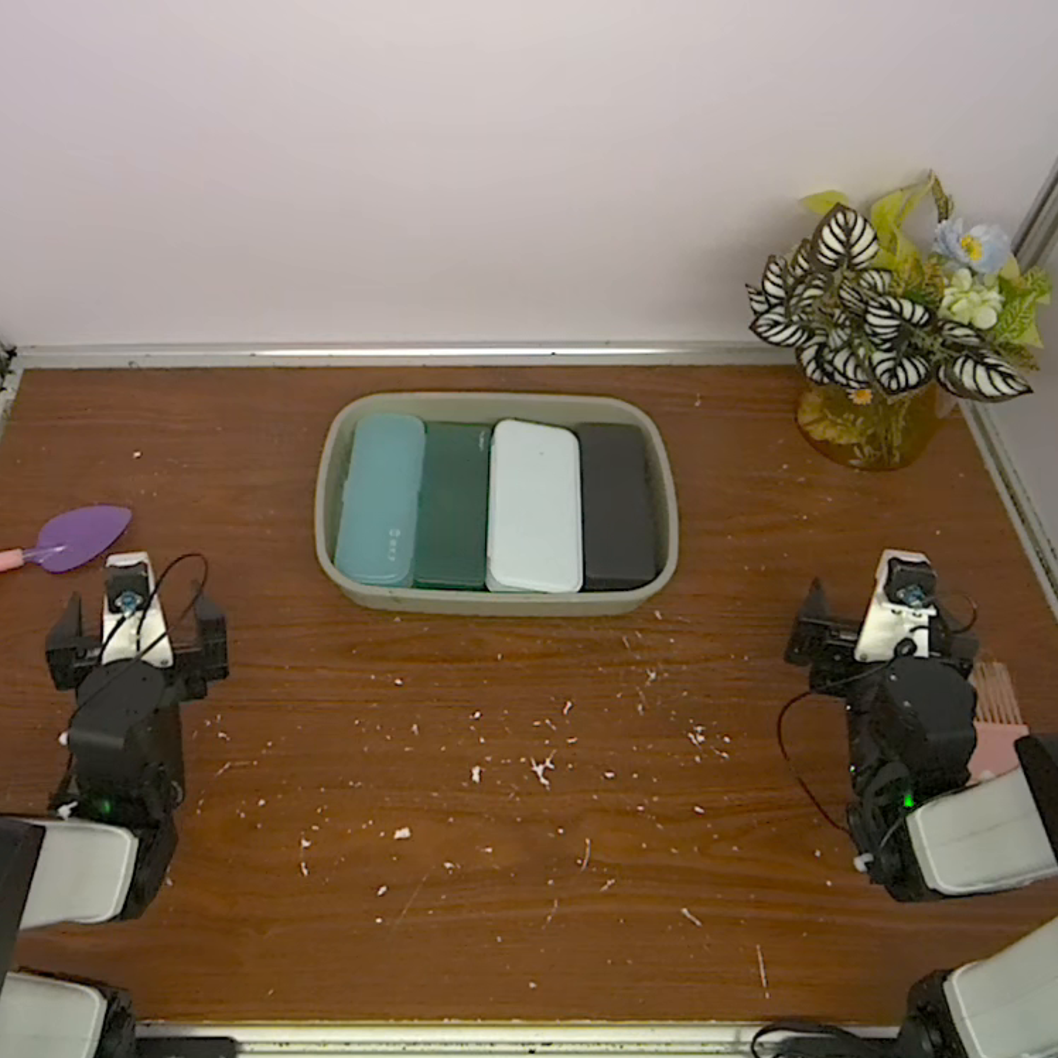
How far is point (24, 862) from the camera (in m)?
0.486
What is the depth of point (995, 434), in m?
1.217
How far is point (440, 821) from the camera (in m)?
0.885
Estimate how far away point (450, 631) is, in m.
0.997
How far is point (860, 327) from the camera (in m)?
0.916
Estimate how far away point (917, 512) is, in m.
1.095
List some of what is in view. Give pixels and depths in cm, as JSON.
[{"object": "purple and pink toy shovel", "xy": [77, 535], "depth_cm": 107.8}, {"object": "artificial plant in amber vase", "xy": [888, 309], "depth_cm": 88.8}]
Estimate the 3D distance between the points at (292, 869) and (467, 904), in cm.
14.9
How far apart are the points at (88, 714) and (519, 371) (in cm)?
70.5
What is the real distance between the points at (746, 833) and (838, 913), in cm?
9.0
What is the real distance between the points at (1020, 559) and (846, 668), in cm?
36.3
